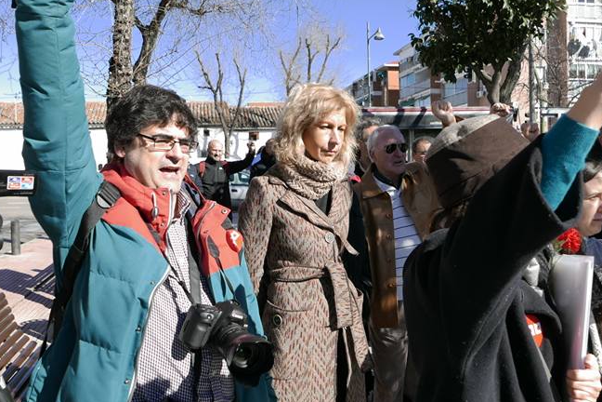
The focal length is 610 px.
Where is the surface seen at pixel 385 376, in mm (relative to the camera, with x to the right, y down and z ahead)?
(488, 1014, 3519)

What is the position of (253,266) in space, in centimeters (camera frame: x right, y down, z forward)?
(-20, 28, 261)

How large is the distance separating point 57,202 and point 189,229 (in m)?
0.47

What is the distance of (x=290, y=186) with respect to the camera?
8.91ft

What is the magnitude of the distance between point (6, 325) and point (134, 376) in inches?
118

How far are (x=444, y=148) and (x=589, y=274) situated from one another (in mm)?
532

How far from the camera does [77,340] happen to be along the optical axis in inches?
69.1

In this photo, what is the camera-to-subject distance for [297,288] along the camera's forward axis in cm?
262

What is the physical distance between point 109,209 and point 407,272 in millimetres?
925

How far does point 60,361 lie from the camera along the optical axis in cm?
182

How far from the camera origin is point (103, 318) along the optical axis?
1721 mm

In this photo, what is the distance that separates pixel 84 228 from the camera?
1.82m

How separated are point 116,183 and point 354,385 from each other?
1.44 meters

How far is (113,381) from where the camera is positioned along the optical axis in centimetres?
170

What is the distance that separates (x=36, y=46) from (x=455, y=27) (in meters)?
4.63

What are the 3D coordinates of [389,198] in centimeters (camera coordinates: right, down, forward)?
(51, -1, 348)

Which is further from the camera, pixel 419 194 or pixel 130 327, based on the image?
pixel 419 194

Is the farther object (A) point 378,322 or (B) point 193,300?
(A) point 378,322

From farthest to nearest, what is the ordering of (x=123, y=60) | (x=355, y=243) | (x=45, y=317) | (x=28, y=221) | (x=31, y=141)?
(x=28, y=221)
(x=45, y=317)
(x=123, y=60)
(x=355, y=243)
(x=31, y=141)

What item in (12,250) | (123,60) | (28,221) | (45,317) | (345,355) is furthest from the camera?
(28,221)

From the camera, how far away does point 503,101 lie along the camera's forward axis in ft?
22.4

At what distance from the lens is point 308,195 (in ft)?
8.98
